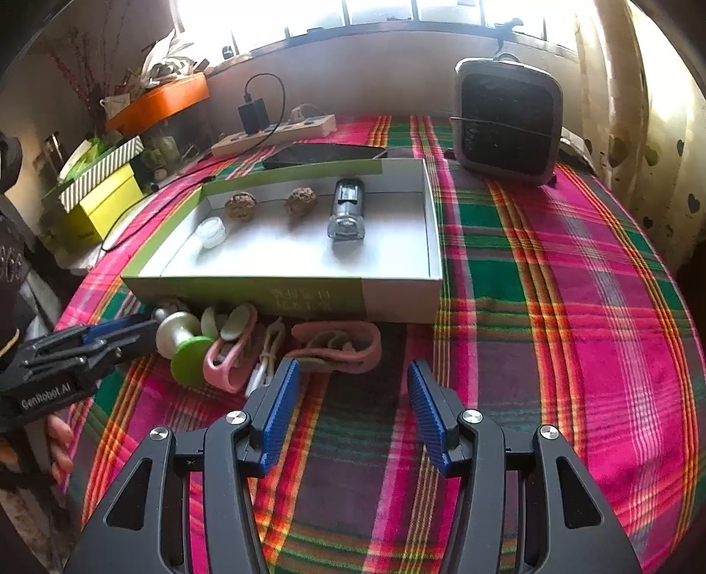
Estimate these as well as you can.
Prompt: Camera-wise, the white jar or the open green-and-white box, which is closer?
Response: The open green-and-white box

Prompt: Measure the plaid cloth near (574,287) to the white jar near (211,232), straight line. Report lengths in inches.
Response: ~11.6 inches

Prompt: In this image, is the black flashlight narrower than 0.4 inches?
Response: No

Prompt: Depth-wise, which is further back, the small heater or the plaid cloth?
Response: The small heater

